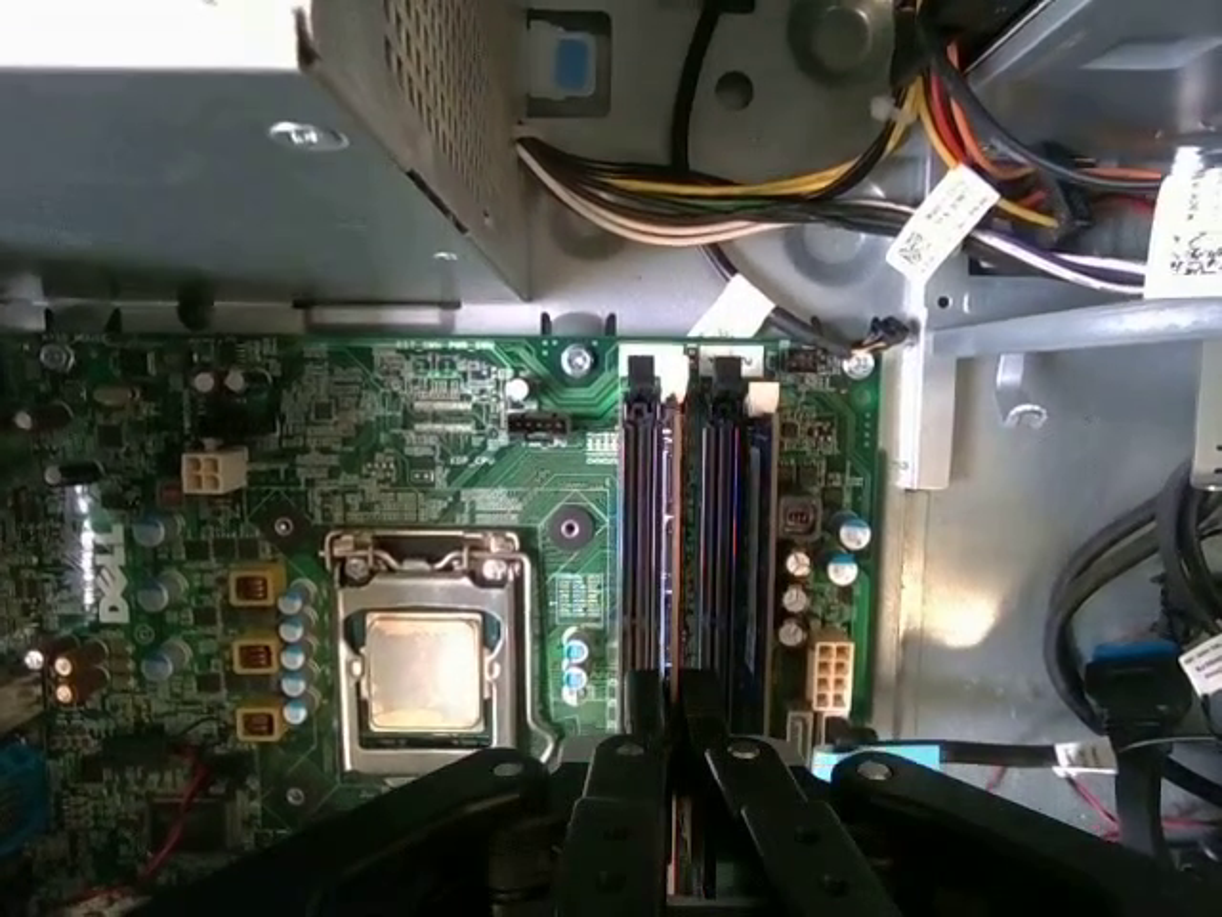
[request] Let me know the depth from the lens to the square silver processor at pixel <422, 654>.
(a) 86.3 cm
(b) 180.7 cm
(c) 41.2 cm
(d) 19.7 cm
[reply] (d) 19.7 cm
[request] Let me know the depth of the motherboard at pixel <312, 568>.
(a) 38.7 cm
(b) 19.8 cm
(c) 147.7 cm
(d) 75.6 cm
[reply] (b) 19.8 cm
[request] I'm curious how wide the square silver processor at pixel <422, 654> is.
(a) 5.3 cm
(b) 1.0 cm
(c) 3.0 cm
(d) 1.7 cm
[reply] (c) 3.0 cm
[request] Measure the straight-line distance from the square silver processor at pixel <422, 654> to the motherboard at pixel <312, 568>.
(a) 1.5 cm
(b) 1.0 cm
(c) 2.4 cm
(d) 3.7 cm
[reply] (d) 3.7 cm
